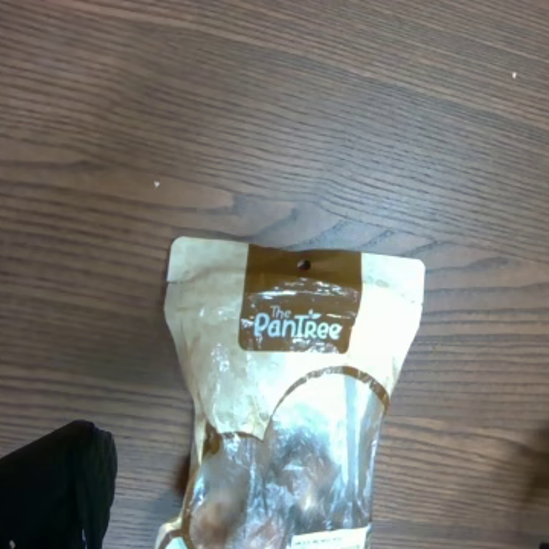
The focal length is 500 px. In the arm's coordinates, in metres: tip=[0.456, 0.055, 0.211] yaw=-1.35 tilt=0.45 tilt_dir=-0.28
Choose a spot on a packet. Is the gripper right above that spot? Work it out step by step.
Packet: at (293, 321)
Where the gripper would land: (265, 312)
Offset right in the picture ~ 0.017 m
Offset up in the picture ~ -0.005 m
Picture right, in the arm's axes = (cos(yaw), sin(yaw)) = (cos(-1.35), sin(-1.35)) = (0.219, -0.976)
Picture up, in the arm's axes = (-sin(yaw), cos(yaw)) = (0.976, 0.219)
Move = offset right * picture right + offset up * picture up = 0.017 * (0.219, -0.976) + (-0.005) * (0.976, 0.219) = (-0.001, -0.018) m
Goal = tip + move = (0.456, 0.055) + (-0.001, -0.018) = (0.455, 0.037) m
Distance to move = sqrt((-0.001)**2 + (-0.018)**2) = 0.018 m
Lined up (within 0.02 m)? 0.018 < 0.02, so yes
